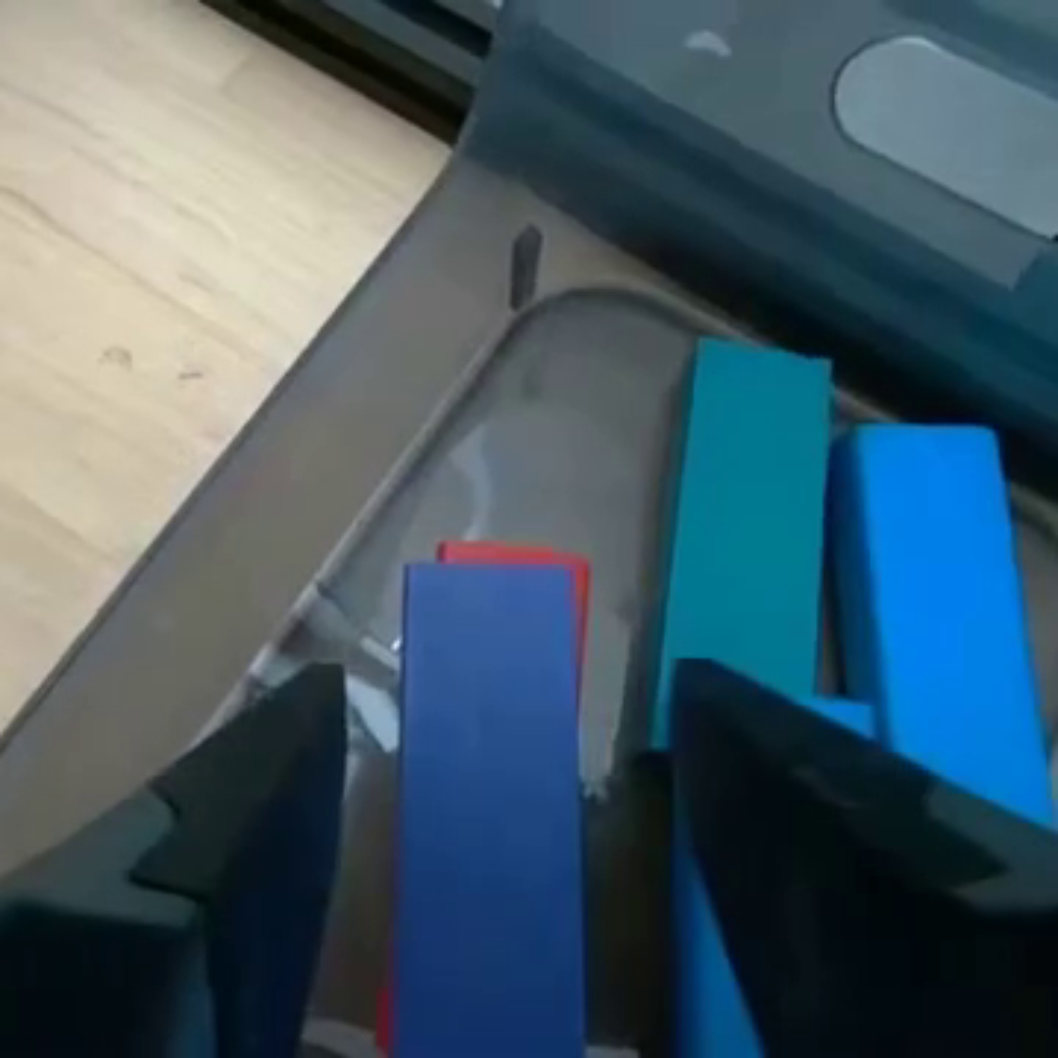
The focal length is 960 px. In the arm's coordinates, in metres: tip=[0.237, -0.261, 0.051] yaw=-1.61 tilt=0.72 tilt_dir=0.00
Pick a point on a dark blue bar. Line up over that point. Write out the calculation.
Dark blue bar: at (492, 794)
Where the gripper would land: (501, 715)
Gap right in the picture ≈ -0.002 m
Gap up in the picture ≈ -0.010 m
Picture right, in the arm's axes = (cos(yaw), sin(yaw)) = (cos(-1.61), sin(-1.61)) = (-0.039, -0.999)
Picture up, in the arm's axes = (-sin(yaw), cos(yaw)) = (0.999, -0.039)
Move = gap right · picture right + gap up · picture up = -0.002 · (-0.039, -0.999) + (-0.010) · (0.999, -0.039) = (-0.010, 0.002) m
New position = tip + move = (0.237, -0.261) + (-0.010, 0.002) = (0.227, -0.259) m
Distance to move = √((-0.010)² + 0.002²) = 0.010 m
Lined up to begin with (within 0.02 m)? 0.010 < 0.02, so yes
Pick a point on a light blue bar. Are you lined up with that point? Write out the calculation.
Light blue bar: at (918, 601)
Where the gripper would land: (501, 715)
Gap right in the picture ≈ 0.067 m
Gap up in the picture ≈ 0.022 m
Picture right, in the arm's axes = (cos(yaw), sin(yaw)) = (cos(-1.61), sin(-1.61)) = (-0.039, -0.999)
Picture up, in the arm's axes = (-sin(yaw), cos(yaw)) = (0.999, -0.039)
Move = gap right · picture right + gap up · picture up = 0.067 · (-0.039, -0.999) + 0.022 · (0.999, -0.039) = (0.019, -0.068) m
New position = tip + move = (0.237, -0.261) + (0.019, -0.068) = (0.256, -0.329) m
Distance to move = √(0.019² + (-0.068)²) = 0.071 m
Lined up (within 0.02 m)? 0.071 ≥ 0.02, so no
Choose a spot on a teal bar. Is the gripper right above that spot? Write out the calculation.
Teal bar: at (742, 530)
Where the gripper would land: (501, 715)
Gap right in the picture ≈ 0.041 m
Gap up in the picture ≈ 0.033 m
Picture right, in the arm's axes = (cos(yaw), sin(yaw)) = (cos(-1.61), sin(-1.61)) = (-0.039, -0.999)
Picture up, in the arm's axes = (-sin(yaw), cos(yaw)) = (0.999, -0.039)
Move = gap right · picture right + gap up · picture up = 0.041 · (-0.039, -0.999) + 0.033 · (0.999, -0.039) = (0.031, -0.042) m
New position = tip + move = (0.237, -0.261) + (0.031, -0.042) = (0.268, -0.303) m
Distance to move = √(0.031² + (-0.042)²) = 0.052 m
Lined up (within 0.02 m)? 0.052 ≥ 0.02, so no
